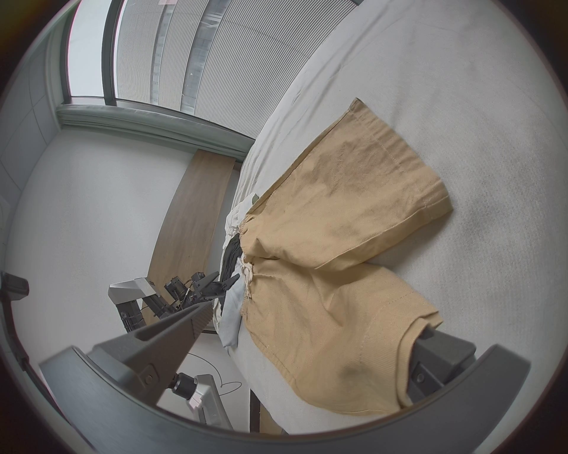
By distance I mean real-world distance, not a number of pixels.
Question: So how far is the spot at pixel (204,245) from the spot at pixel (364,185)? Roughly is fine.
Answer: 43 inches

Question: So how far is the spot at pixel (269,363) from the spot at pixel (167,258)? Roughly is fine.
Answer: 39 inches

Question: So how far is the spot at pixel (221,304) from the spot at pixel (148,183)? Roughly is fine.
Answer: 48 inches

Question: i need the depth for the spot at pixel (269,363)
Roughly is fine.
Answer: 9 inches

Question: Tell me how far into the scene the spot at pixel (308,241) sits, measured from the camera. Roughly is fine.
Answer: 7 inches

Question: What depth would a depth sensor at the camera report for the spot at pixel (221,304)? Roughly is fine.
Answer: 22 inches

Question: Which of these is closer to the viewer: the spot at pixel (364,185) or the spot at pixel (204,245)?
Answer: the spot at pixel (364,185)

